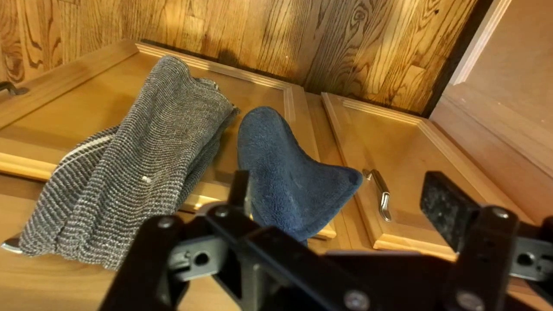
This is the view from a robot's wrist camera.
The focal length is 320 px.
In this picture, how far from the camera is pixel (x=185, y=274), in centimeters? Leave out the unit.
11.3
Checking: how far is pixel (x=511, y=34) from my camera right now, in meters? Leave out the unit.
0.694
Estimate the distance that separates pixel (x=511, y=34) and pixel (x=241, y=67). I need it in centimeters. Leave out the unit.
70.5
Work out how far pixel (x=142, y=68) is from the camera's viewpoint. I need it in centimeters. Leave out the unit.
72.0
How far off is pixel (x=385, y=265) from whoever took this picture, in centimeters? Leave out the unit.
9.1
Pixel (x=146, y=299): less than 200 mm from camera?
yes
